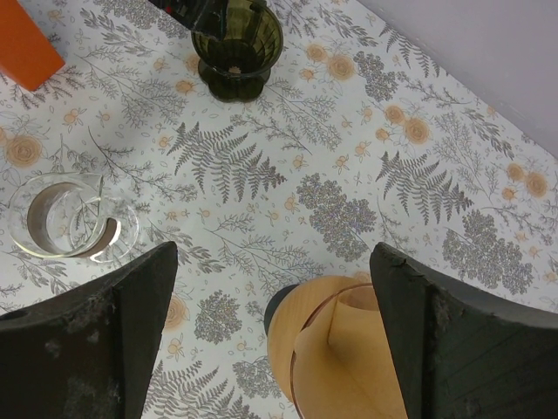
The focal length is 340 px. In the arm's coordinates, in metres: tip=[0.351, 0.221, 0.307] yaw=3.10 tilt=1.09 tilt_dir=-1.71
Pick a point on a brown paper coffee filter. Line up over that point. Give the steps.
Brown paper coffee filter: at (343, 377)
Spot straight below the gripper: (232, 269)
Offset right in the image ≈ 0.084 m
Offset up in the image ≈ -0.094 m
Image right, in the arm's axes = (cos(yaw), sin(yaw)) = (cos(3.10), sin(3.10)) = (-0.999, 0.042)
Image up, in the arm's axes = (-sin(yaw), cos(yaw)) = (-0.042, -0.999)
Move = offset right * image right + offset up * image up = 0.084 * (-0.999, 0.042) + (-0.094) * (-0.042, -0.999) = (-0.080, 0.097) m
New position = tip + move = (0.351, 0.221) + (-0.080, 0.097) = (0.271, 0.318) m
Length of the move = sqrt((-0.080)^2 + 0.097^2) = 0.126 m
Lined up already (within 0.02 m)? 0.126 >= 0.02, so no
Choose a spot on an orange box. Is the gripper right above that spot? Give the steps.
Orange box: at (30, 60)
Spot straight below the gripper: (232, 269)
Offset right in the image ≈ -0.238 m
Offset up in the image ≈ 0.233 m
Image right, in the arm's axes = (cos(yaw), sin(yaw)) = (cos(3.10), sin(3.10)) = (-0.999, 0.042)
Image up, in the arm's axes = (-sin(yaw), cos(yaw)) = (-0.042, -0.999)
Move = offset right * image right + offset up * image up = -0.238 * (-0.999, 0.042) + 0.233 * (-0.042, -0.999) = (0.228, -0.243) m
New position = tip + move = (0.351, 0.221) + (0.228, -0.243) = (0.579, -0.022) m
Length of the move = sqrt(0.228^2 + (-0.243)^2) = 0.333 m
Lined up (within 0.02 m)? 0.333 >= 0.02, so no
